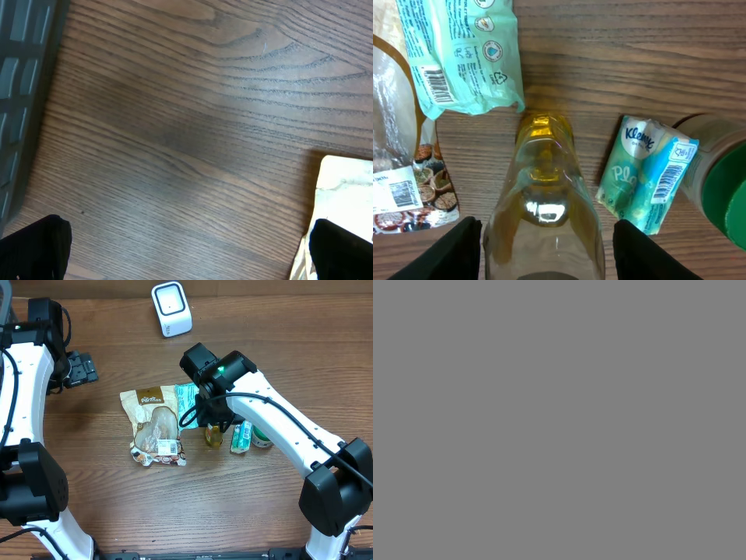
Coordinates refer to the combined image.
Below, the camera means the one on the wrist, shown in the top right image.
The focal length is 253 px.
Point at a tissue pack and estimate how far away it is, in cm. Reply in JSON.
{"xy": [647, 175], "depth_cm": 16.6}
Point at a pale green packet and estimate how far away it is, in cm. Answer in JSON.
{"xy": [458, 57], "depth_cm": 15.9}
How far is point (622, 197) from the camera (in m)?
0.19
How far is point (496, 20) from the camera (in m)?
0.16
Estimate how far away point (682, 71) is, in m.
0.19
